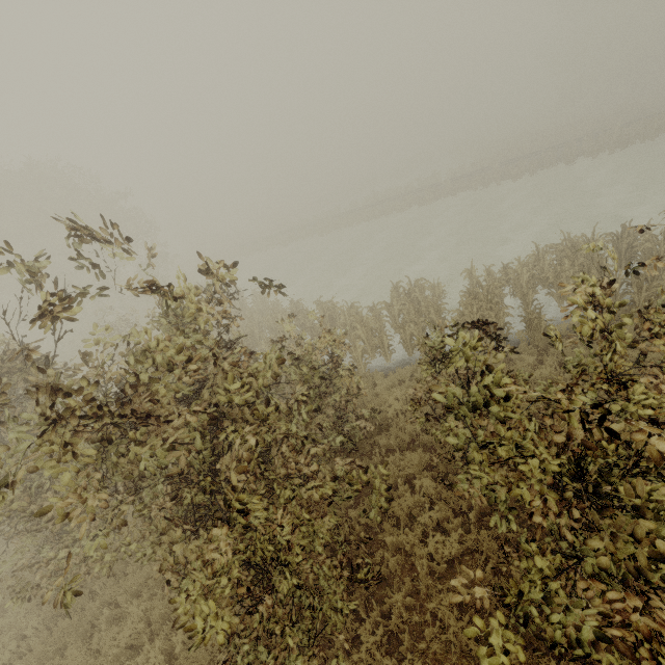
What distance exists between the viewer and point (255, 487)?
4.61 m

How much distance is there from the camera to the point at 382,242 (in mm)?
29766

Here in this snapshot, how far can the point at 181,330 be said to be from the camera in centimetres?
446

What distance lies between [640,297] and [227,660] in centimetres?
1244

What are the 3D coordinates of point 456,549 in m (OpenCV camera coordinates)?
(2.30, 4.02, 6.17)

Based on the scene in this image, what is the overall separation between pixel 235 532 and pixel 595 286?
5.19m

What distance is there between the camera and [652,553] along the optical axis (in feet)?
5.91

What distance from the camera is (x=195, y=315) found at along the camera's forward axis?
557cm

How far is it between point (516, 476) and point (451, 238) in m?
23.8

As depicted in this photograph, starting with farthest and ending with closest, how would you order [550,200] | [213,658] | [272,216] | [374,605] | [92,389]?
[272,216]
[550,200]
[213,658]
[374,605]
[92,389]

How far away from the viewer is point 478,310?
11.1 m

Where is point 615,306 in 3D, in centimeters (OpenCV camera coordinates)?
(260, -24, 306)

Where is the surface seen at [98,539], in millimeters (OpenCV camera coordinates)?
(-2399, 2122, 3404)

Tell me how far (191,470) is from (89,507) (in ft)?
5.14

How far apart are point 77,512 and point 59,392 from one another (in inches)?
47.0

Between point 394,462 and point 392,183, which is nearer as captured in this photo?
point 394,462

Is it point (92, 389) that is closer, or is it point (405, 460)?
point (92, 389)

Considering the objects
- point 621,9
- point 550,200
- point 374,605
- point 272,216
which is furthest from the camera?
point 272,216

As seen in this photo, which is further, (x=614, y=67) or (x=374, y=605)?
(x=614, y=67)

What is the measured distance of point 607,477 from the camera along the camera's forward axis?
3158mm
